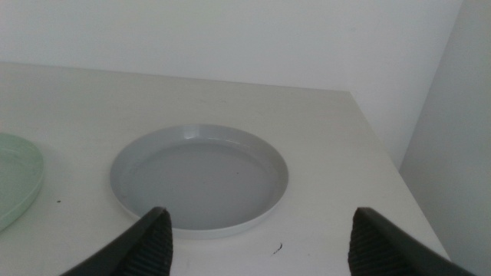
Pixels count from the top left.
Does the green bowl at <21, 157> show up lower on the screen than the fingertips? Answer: no
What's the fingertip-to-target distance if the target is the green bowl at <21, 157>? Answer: 379 mm
